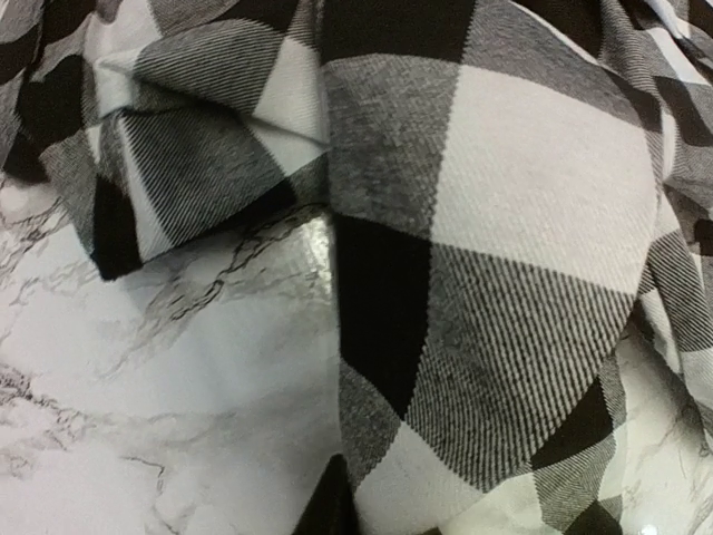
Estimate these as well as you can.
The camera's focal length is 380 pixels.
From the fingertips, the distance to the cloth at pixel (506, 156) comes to 3 inches.
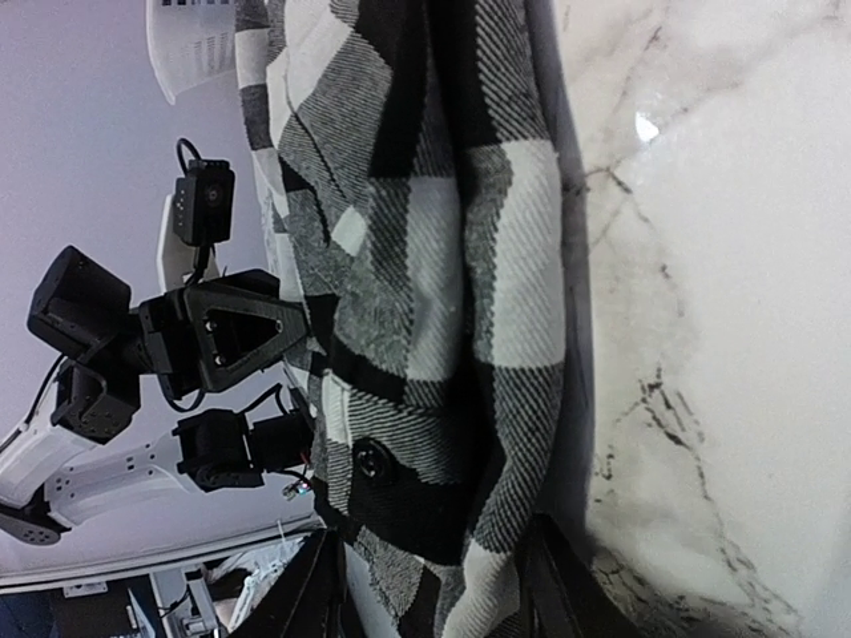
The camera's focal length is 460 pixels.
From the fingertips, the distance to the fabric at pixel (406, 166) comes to 3 inches.
